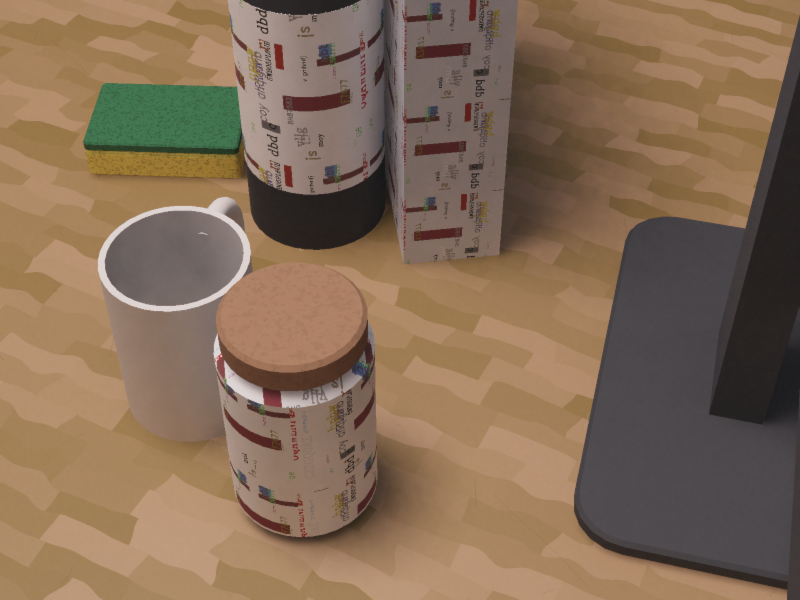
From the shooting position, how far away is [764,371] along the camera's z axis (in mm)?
599

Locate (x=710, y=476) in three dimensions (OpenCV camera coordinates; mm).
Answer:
(141, 80, 603)

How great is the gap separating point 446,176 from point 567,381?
0.393ft

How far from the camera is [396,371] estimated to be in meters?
0.660

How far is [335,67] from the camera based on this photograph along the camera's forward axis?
25.12 inches

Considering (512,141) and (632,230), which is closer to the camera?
(632,230)

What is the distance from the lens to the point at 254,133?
0.679 meters

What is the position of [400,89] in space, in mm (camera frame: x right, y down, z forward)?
(0, -102, 644)

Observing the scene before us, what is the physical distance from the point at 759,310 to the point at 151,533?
0.936ft

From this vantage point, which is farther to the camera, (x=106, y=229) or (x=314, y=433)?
(x=106, y=229)

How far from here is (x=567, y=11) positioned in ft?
2.888

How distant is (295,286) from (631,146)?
0.314m

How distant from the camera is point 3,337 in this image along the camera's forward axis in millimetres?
676

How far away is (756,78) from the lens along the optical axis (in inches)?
32.64

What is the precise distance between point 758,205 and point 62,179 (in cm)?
40.0

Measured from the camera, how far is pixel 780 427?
62.3cm

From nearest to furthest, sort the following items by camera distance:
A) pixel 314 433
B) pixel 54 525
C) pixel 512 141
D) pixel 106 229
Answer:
1. pixel 314 433
2. pixel 54 525
3. pixel 106 229
4. pixel 512 141

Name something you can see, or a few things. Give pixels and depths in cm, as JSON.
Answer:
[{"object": "jar", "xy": [298, 397], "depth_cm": 52.1}]
